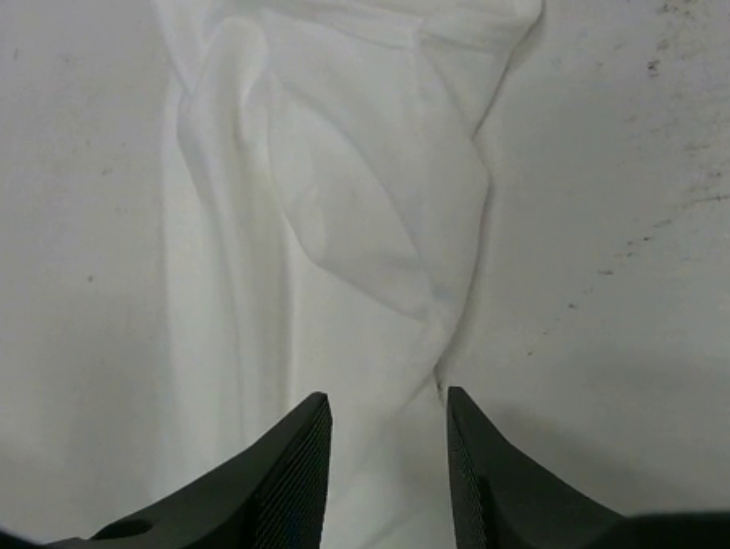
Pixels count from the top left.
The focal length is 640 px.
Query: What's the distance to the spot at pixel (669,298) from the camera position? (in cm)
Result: ~14.3 cm.
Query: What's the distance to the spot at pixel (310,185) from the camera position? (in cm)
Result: ~20.0 cm.
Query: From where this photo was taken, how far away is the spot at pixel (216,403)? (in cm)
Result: ~24.4 cm.
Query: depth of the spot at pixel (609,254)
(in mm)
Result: ~153 mm.
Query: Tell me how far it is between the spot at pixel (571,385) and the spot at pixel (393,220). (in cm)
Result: ~6.8 cm.
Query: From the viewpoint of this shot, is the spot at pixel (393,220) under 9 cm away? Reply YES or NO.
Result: NO.
